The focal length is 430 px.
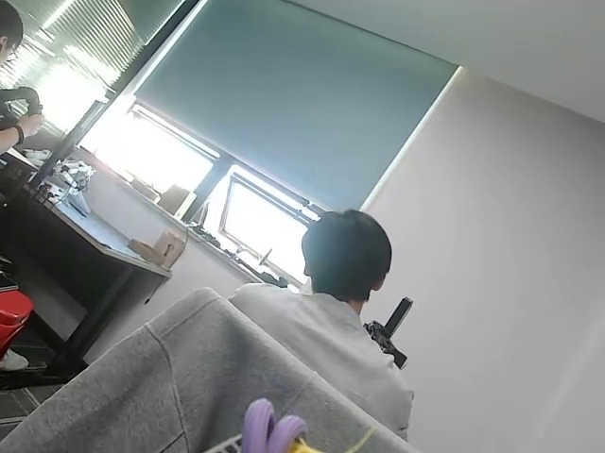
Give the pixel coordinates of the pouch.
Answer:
(269, 426)

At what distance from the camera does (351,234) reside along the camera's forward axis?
2.543 ft

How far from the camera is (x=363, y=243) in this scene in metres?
0.771
